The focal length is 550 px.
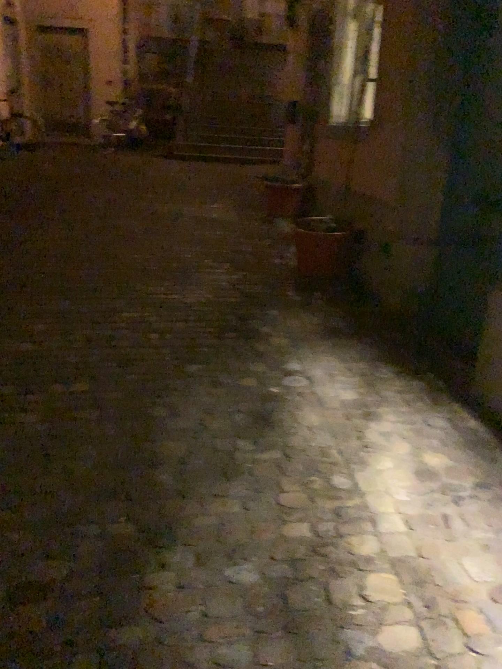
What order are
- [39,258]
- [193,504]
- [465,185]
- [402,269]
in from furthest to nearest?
[39,258]
[402,269]
[465,185]
[193,504]

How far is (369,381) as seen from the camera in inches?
109

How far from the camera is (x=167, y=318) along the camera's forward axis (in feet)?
11.3

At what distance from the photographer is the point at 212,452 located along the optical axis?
2.20 m

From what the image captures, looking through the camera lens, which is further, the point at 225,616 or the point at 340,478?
the point at 340,478

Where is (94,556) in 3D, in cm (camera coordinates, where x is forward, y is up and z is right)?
(170, -70, -48)

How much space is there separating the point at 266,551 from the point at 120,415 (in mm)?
981

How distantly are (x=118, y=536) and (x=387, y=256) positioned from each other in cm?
256

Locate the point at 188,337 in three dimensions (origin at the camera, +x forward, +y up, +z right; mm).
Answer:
(3199, -57, -356)

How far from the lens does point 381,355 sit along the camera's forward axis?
3.03 meters

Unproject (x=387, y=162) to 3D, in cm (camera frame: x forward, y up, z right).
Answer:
(376, 112, 93)

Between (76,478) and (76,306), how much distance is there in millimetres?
1766

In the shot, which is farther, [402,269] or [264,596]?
[402,269]

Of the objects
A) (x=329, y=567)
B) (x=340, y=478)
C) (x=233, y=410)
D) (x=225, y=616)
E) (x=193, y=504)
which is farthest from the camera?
(x=233, y=410)

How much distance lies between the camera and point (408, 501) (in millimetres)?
1944

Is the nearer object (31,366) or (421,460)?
(421,460)

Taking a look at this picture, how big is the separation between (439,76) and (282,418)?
2251 mm

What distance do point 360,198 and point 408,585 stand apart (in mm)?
3149

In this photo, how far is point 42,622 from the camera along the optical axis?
1495 mm

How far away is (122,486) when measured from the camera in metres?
2.00

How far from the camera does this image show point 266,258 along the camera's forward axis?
4676mm

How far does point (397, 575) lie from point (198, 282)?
2775 millimetres

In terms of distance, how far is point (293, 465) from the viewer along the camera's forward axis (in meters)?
2.13
